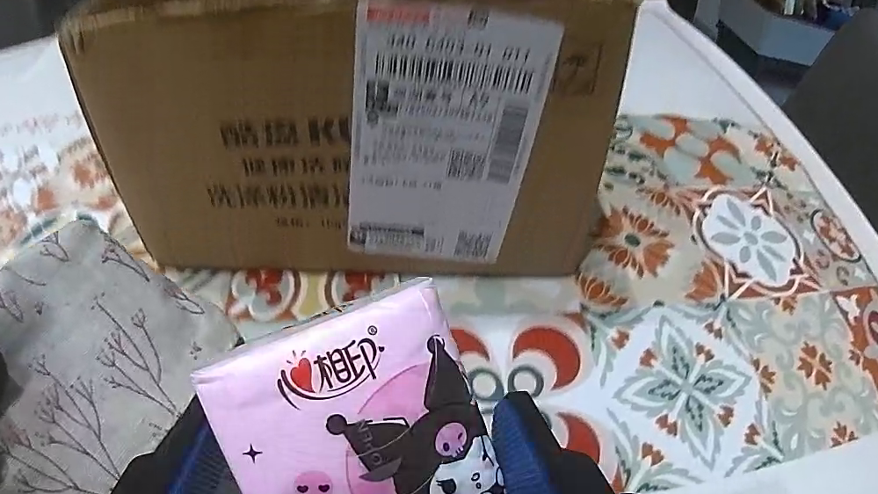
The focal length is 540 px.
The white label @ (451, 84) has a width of 3 inches.
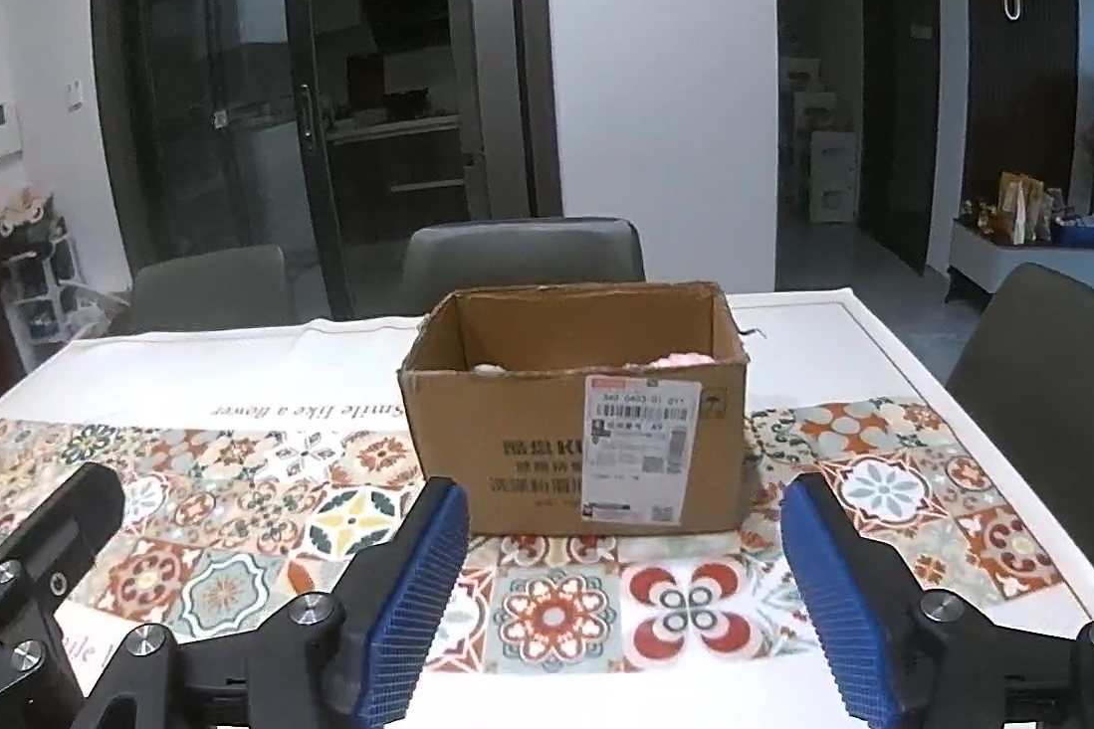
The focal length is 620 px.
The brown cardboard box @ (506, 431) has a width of 9 inches.
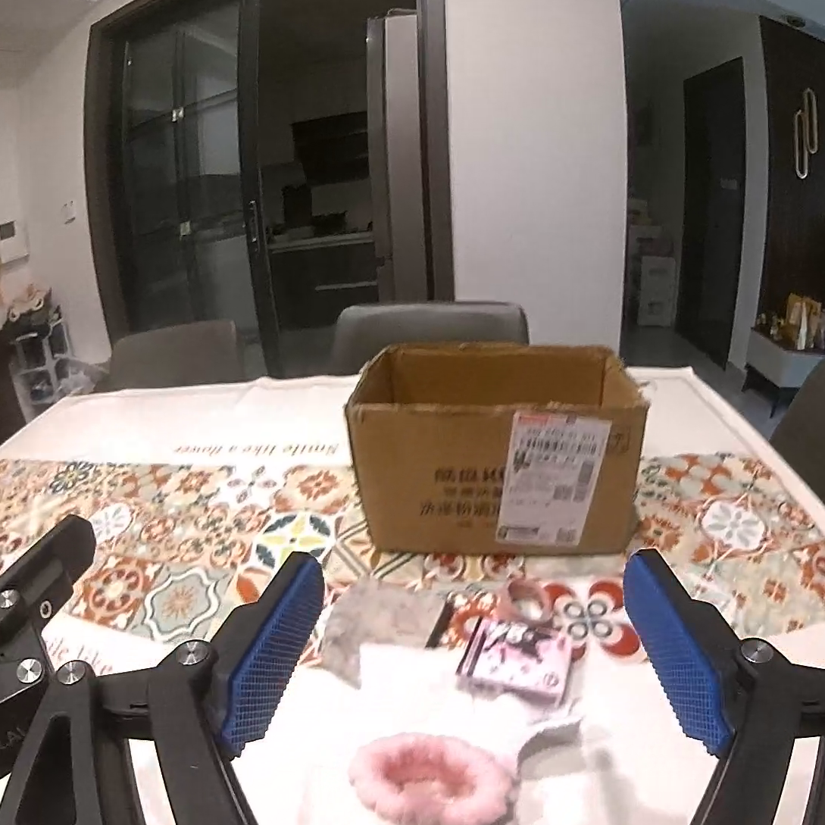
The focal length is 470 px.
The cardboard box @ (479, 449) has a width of 9 inches.
